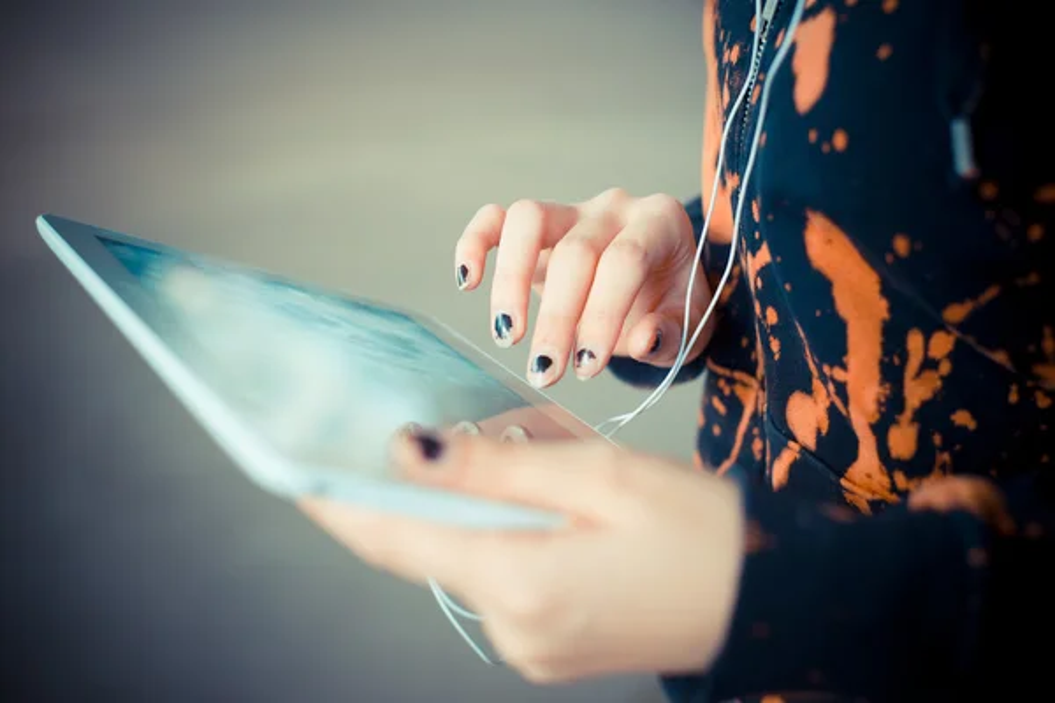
<question>Judge whether the tablet lies more than 14 cm away from the camera.
a: Yes
b: No</question>
<answer>a</answer>
<question>In terms of depth, which comes first from the camera: the spot at (1041, 384) or the spot at (1013, 517)?
a: the spot at (1041, 384)
b: the spot at (1013, 517)</question>
<answer>b</answer>
<question>If I'm looking through this camera, how far away is the spot at (1048, 160)?
a: 40.2 cm
b: 22.8 cm</question>
<answer>b</answer>
<question>the depth at the spot at (1004, 401)?
a: 2.7 cm
b: 5.7 cm
c: 26.7 cm
d: 12.4 cm</question>
<answer>c</answer>
<question>Please give distance of the spot at (1041, 384) from the tablet seen at (306, 373).
a: 108.1 cm
b: 26.5 cm
c: 53.5 cm
d: 13.1 cm</question>
<answer>b</answer>
<question>Measure how far the spot at (1013, 517) and the spot at (1004, 401) are from each other.
a: 47.9 cm
b: 15.9 cm
c: 27.6 cm
d: 9.2 cm</question>
<answer>d</answer>
